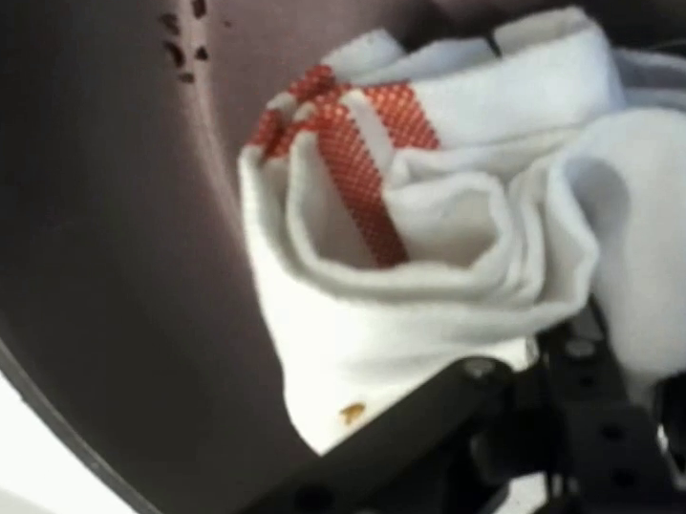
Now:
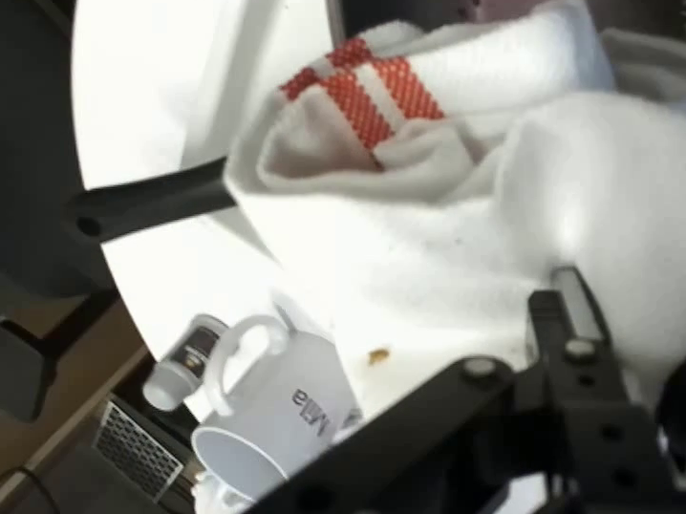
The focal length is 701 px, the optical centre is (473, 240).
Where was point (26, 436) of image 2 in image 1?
out of view
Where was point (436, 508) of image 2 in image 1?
on the gripper
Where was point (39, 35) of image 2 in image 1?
out of view
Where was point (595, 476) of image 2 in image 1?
on the gripper
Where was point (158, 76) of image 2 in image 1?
out of view
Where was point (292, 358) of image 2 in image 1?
out of view
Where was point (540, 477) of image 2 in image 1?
moved
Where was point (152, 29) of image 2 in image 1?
out of view
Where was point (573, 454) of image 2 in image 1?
on the gripper
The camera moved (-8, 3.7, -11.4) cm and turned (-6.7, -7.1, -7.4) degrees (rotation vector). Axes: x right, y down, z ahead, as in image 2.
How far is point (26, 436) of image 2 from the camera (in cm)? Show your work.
In image 1: out of view, so can't triangulate
Depth by eye ≈ 160.6 cm
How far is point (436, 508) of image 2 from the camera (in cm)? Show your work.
In image 1: it moves with the camera, so can't triangulate
Depth by eye ≈ 10.2 cm
